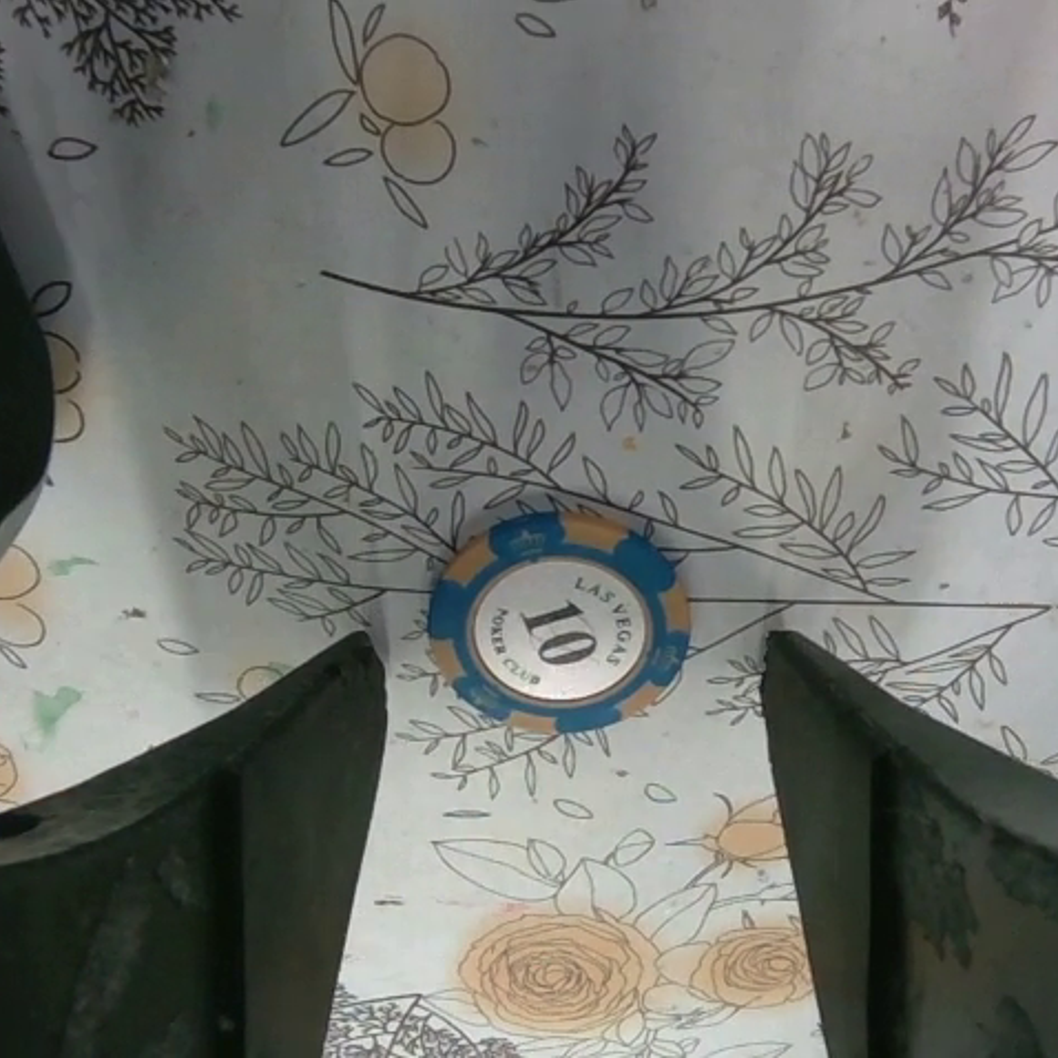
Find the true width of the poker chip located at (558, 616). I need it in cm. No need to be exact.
4
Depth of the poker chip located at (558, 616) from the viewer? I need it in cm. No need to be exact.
14
